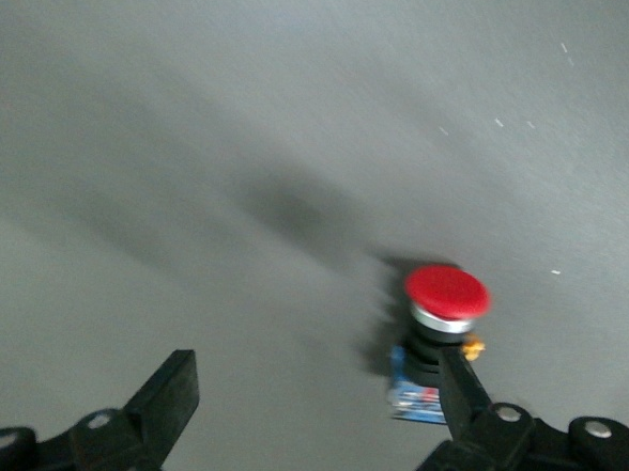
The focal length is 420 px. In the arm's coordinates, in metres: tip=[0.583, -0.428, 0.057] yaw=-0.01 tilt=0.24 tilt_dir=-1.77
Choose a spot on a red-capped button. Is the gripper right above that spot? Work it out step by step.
Red-capped button: pixel (447, 292)
Spot straight below the gripper: (331, 300)
Offset right in the picture: about 0.056 m
Offset up in the picture: about 0.019 m
Picture right, in the arm's axes = (cos(yaw), sin(yaw)) = (cos(-0.01), sin(-0.01)) = (1.000, -0.010)
Picture up, in the arm's axes = (-sin(yaw), cos(yaw)) = (0.010, 1.000)
Move = offset right * picture right + offset up * picture up = 0.056 * (1.000, -0.010) + 0.019 * (0.010, 1.000) = (0.056, 0.018) m
Target = tip + move = (0.583, -0.428) + (0.056, 0.018) = (0.639, -0.410) m
Distance to move = sqrt(0.056^2 + 0.018^2) = 0.059 m
Lined up (within 0.02 m)? 0.059 >= 0.02, so no
